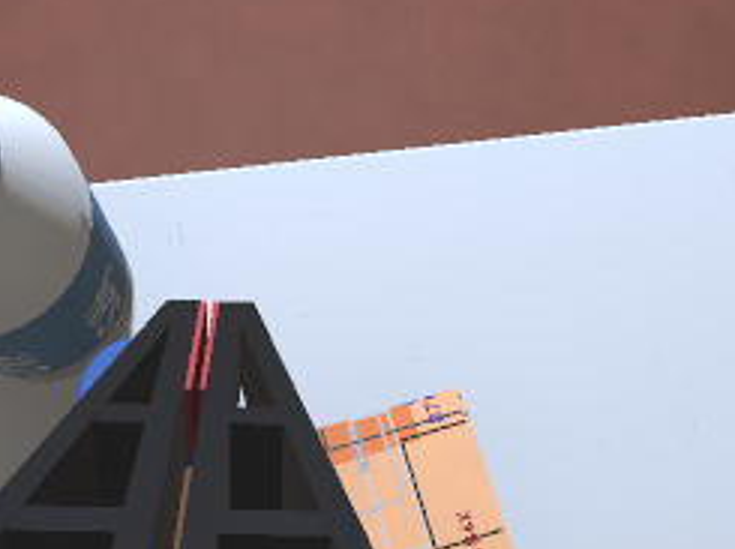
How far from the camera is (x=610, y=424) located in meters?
0.264

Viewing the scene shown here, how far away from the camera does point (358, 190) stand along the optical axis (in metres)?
0.271

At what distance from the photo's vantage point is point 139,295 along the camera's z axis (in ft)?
0.839

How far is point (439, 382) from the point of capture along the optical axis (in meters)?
0.261
